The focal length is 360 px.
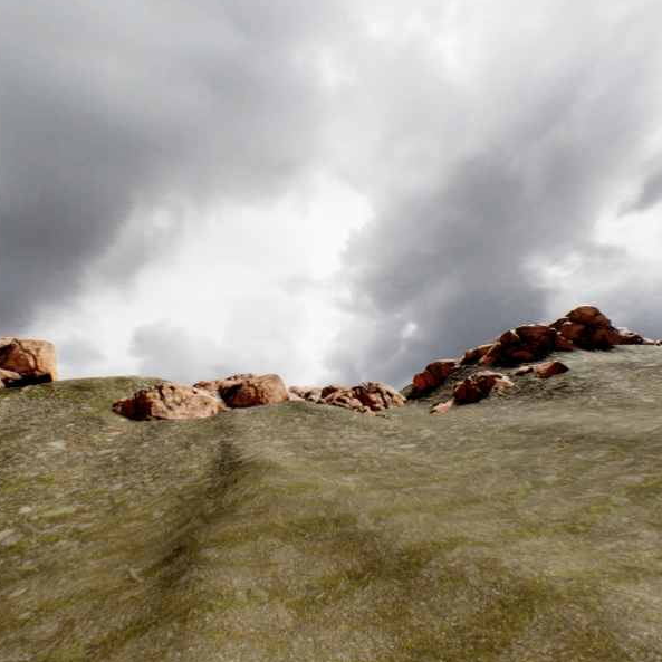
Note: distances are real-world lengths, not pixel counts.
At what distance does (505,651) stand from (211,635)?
666 centimetres

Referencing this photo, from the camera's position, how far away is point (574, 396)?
31.7 metres

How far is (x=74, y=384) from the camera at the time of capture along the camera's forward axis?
63.9 meters

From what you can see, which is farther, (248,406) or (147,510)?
(248,406)

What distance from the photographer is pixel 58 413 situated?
156ft

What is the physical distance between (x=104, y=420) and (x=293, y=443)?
100 feet

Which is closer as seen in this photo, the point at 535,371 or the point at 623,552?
the point at 623,552

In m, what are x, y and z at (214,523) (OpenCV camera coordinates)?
(-4.91, 8.12, 14.99)

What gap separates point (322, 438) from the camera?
1176 inches

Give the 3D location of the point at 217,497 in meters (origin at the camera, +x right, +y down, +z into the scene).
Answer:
(-5.78, 8.44, 17.96)

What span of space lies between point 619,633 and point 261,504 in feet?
40.4

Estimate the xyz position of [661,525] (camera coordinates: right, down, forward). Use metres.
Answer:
(10.13, 5.99, 11.29)

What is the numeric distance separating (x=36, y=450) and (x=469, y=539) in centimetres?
3713

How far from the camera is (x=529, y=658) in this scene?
24.2ft

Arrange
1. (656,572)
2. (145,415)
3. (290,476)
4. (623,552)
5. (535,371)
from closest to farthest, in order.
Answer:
(656,572), (623,552), (290,476), (535,371), (145,415)

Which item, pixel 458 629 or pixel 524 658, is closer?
pixel 524 658

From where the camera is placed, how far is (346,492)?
16697mm

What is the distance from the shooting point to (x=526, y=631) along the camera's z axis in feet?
26.1

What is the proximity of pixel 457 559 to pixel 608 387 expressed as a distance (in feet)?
94.2

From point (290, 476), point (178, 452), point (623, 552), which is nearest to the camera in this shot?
point (623, 552)

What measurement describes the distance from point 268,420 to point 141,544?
23.1 metres

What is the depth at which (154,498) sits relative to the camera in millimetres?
20676

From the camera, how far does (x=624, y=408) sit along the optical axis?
84.5 feet
